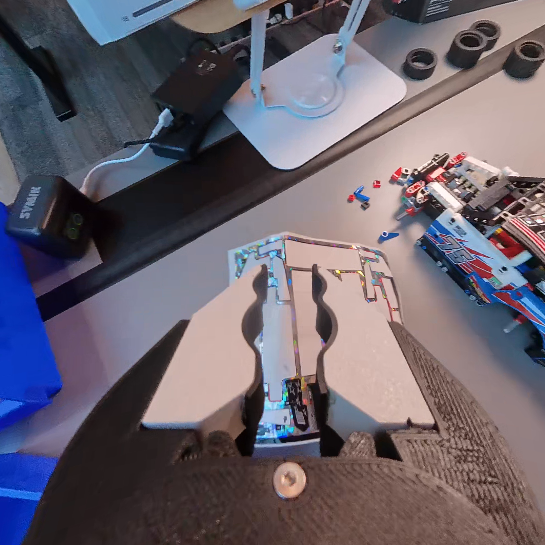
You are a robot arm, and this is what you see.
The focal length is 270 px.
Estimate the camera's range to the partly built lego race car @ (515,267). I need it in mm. 236 millimetres
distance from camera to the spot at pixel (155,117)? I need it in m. 1.419 metres
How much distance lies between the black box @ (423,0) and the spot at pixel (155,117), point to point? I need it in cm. 131.9 centimetres
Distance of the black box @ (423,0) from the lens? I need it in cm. 40.8 centimetres
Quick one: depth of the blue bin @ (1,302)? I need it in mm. 279 millimetres
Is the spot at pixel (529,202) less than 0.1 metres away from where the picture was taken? No
